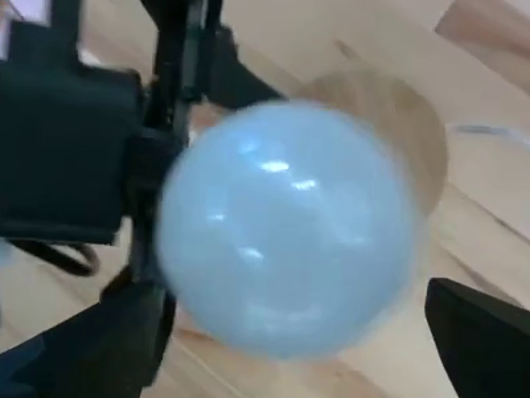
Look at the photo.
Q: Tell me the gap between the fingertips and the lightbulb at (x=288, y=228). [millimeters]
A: I estimate 26 millimeters.
